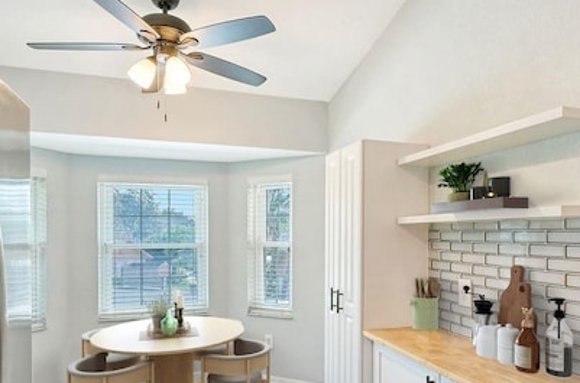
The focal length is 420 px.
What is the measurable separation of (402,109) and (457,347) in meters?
1.62

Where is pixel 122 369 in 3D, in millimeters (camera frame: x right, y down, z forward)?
(-1203, 1284, 2920)

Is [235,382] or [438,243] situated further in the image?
[235,382]

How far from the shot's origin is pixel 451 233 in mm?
2345

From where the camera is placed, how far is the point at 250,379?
294cm

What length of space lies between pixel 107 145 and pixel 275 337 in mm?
2389

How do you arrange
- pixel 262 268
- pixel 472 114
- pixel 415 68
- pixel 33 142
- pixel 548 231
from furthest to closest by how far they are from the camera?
pixel 262 268, pixel 33 142, pixel 415 68, pixel 472 114, pixel 548 231

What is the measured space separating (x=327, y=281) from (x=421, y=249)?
2.14 feet

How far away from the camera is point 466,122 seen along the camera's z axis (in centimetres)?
234

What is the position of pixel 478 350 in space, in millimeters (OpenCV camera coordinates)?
(877, 742, 1860)

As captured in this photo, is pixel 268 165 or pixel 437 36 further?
pixel 268 165

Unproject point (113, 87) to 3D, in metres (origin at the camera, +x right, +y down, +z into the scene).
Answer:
(-1.40, -0.81, 3.46)

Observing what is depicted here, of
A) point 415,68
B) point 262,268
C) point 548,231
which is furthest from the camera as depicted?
point 262,268

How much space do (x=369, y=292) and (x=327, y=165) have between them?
93cm

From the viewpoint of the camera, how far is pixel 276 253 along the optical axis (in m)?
4.23

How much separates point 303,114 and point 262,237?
1313mm

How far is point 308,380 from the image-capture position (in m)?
3.87

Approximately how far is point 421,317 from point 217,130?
7.52 feet

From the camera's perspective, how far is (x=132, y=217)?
4322 millimetres

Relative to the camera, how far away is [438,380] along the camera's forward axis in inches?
68.1

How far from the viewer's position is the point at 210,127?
366cm

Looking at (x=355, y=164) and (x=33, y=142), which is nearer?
(x=355, y=164)

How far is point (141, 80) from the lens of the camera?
2.40 m
